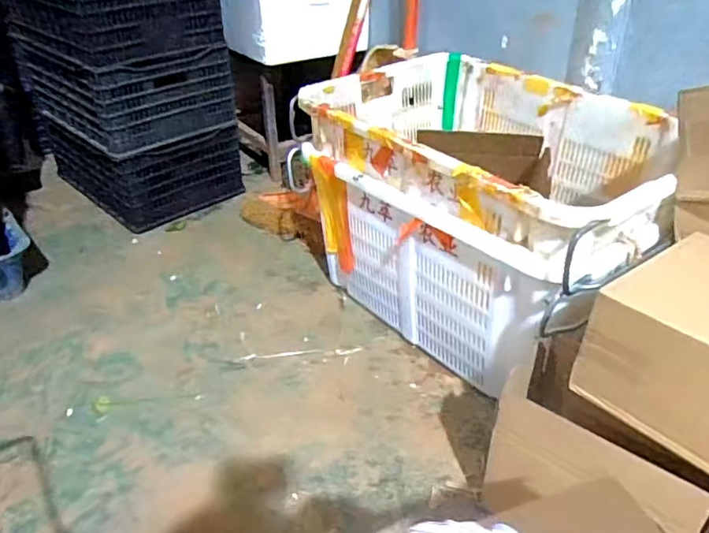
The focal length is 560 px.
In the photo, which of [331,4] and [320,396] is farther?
[331,4]

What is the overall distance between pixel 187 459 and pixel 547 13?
3.597ft

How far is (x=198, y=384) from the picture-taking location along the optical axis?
109.0 cm

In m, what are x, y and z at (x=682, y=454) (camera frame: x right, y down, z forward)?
(0.360, 0.206, 0.616)

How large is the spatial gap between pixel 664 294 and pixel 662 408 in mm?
129

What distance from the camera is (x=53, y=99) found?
152.1 cm

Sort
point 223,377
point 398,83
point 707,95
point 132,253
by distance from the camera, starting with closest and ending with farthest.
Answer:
point 707,95 → point 223,377 → point 398,83 → point 132,253

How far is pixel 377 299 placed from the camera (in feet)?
3.835

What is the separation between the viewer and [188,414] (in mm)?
1001

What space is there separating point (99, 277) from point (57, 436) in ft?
1.519

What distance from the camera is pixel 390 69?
1.218 meters

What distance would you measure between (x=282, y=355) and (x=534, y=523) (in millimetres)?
587

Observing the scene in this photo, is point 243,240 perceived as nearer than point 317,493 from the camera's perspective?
No

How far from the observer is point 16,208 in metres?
1.711

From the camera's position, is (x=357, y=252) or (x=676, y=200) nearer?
(x=676, y=200)

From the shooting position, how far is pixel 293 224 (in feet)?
4.932

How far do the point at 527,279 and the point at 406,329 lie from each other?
0.374 m

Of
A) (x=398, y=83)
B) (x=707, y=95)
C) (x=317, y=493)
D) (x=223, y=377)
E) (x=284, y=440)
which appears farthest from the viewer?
(x=398, y=83)

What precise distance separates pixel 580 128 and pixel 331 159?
0.489 meters

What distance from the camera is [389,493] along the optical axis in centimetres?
87.3

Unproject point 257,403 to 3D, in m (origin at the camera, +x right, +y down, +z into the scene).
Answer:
(-0.176, 0.247, 1.014)

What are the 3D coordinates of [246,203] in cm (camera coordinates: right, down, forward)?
(-30.4, -17.8, 157.7)

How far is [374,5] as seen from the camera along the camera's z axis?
159.7 cm
